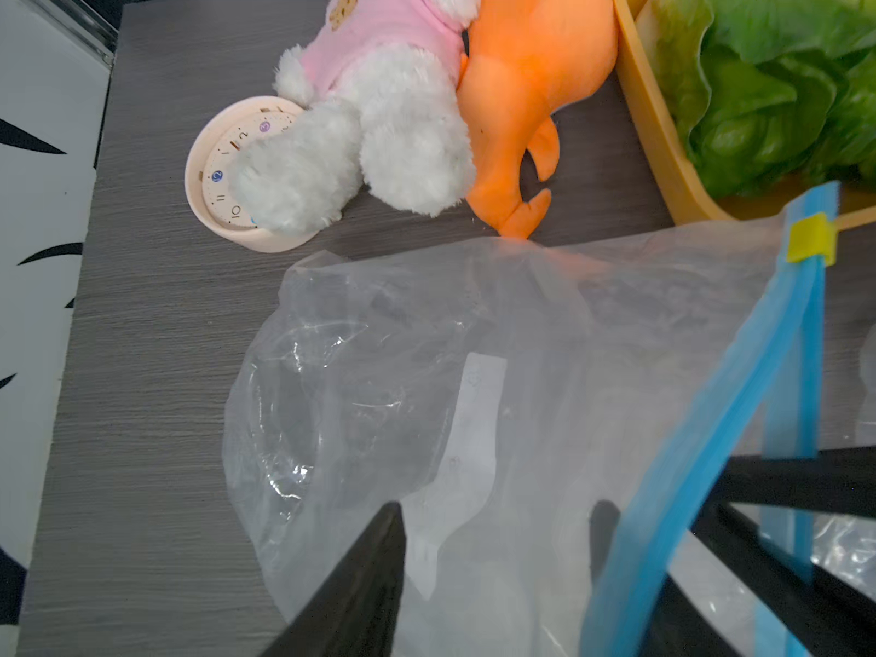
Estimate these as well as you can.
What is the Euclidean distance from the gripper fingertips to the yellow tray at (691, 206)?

I'd put it at 9.0 in.

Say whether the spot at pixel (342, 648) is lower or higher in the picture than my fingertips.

In the picture, the spot at pixel (342, 648) appears lower than the fingertips.

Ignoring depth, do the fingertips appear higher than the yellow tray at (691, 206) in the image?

No.

